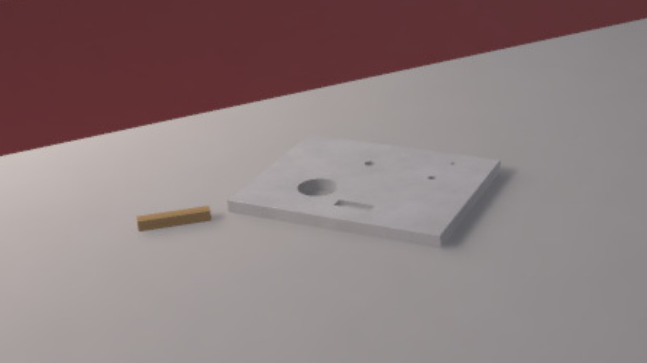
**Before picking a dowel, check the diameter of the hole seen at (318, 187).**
Approximately 1.5 in

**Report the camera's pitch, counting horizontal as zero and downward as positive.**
Approximately 24 deg

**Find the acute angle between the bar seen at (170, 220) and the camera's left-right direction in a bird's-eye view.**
Approximately 14 deg

